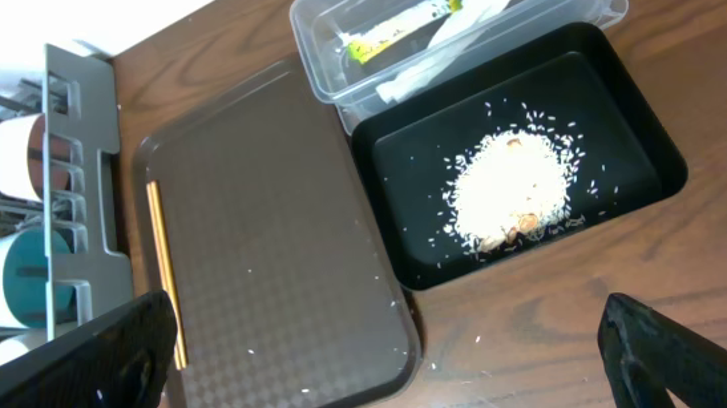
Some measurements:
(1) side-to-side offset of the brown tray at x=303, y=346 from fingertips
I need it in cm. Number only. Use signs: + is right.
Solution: -8.5
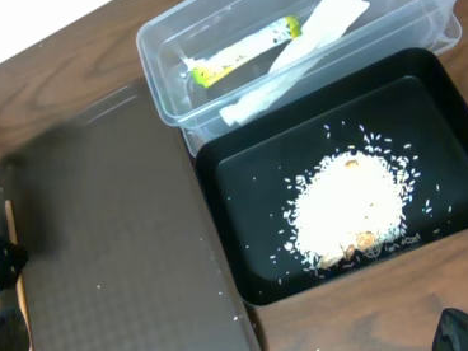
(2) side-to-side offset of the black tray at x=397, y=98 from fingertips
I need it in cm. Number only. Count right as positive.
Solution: 18.3
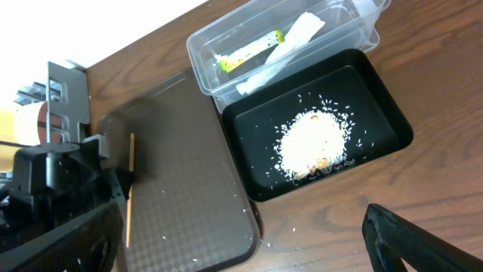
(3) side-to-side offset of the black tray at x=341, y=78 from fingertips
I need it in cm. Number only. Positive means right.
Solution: 18.3
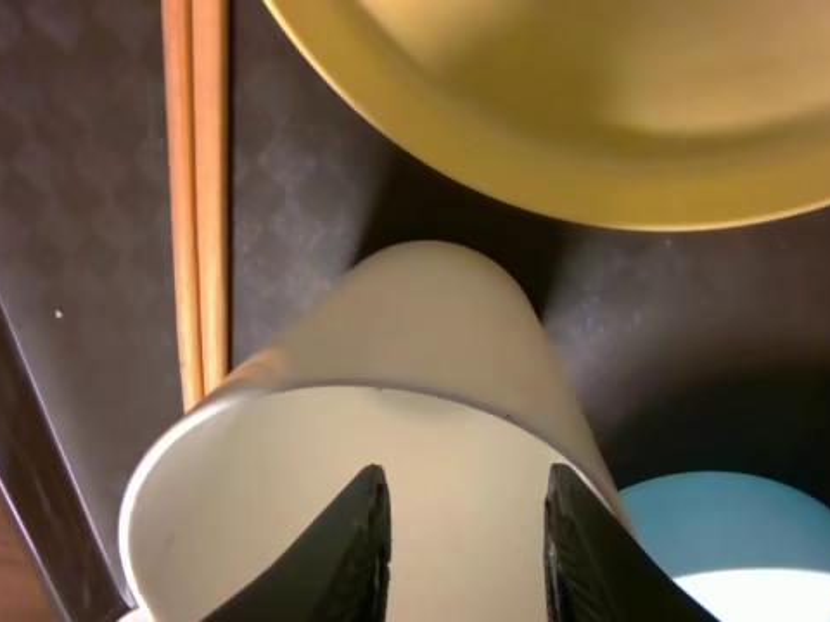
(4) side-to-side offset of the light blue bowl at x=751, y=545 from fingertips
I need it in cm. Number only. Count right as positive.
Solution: 7.3
